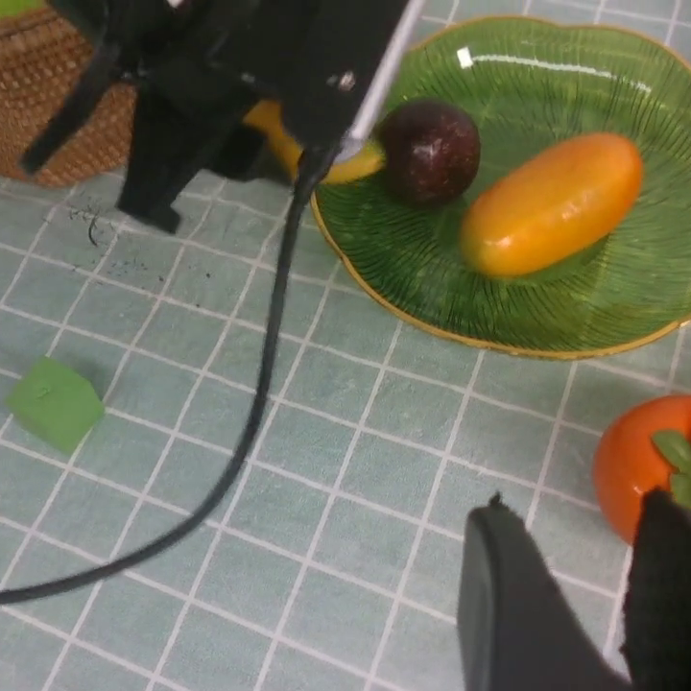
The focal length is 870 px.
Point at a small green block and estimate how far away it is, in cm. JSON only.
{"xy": [54, 402], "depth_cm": 47.4}
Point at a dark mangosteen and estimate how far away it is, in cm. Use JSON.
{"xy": [429, 152], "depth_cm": 49.7}
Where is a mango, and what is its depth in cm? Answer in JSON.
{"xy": [548, 203], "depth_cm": 46.1}
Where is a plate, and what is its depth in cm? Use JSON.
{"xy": [679, 239], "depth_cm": 50.6}
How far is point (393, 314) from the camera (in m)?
0.468
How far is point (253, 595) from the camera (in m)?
0.441
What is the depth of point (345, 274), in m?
0.530
